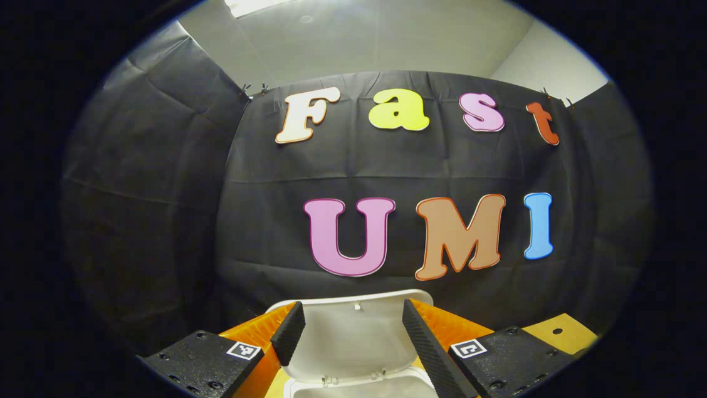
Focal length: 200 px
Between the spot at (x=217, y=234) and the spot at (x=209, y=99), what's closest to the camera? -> spot at (x=209, y=99)
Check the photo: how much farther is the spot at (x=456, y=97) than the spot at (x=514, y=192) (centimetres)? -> 9.6
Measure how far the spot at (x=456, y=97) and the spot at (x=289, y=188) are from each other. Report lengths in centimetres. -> 76.8
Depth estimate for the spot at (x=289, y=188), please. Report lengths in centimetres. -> 68.0
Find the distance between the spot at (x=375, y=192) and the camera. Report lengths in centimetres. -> 61.9
